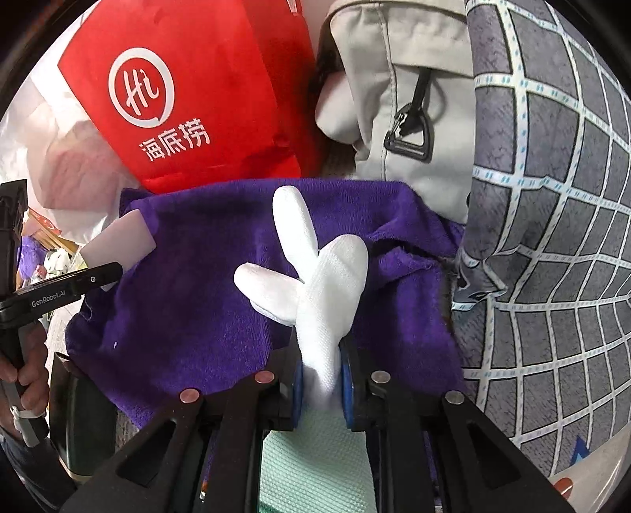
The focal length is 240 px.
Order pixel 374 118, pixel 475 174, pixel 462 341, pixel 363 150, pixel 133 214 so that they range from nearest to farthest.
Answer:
pixel 475 174 → pixel 462 341 → pixel 374 118 → pixel 363 150 → pixel 133 214

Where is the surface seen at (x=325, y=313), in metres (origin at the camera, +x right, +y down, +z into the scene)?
(0.002, 0.020, 0.104)

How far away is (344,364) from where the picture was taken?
0.089 metres

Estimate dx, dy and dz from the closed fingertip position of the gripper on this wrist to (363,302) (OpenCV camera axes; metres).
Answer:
(0.023, -0.017, 0.007)

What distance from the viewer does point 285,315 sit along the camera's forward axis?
4.64 inches

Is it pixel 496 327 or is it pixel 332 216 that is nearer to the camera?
pixel 496 327

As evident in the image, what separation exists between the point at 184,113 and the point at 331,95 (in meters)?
0.117

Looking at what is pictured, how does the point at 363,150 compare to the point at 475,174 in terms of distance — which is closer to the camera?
the point at 475,174

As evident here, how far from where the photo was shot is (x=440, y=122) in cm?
11.8

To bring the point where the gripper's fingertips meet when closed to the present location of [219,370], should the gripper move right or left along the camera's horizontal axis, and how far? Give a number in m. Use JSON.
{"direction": "left", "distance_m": 0.073}

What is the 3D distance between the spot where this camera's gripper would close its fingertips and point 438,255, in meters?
0.080

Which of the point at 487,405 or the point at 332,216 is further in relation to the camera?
the point at 332,216

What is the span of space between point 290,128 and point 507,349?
0.690ft

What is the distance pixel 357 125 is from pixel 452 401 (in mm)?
179

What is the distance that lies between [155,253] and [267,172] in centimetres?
15.5

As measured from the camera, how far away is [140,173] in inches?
8.51

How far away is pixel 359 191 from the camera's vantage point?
0.165 m

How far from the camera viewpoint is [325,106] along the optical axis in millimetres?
159

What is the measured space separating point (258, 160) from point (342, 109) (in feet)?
0.259

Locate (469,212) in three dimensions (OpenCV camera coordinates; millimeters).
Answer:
(73, -27, 101)

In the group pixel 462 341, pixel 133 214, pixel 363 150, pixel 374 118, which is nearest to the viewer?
pixel 462 341

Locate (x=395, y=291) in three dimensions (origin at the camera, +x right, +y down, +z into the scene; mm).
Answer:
(42, 13, 132)

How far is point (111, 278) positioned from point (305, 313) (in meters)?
0.205

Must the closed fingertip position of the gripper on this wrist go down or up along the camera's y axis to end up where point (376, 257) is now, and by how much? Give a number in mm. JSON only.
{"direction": "up", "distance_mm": 43}

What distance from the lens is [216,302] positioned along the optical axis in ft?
0.585

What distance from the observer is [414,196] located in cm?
14.9

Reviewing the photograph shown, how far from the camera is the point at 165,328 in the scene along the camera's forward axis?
176 mm
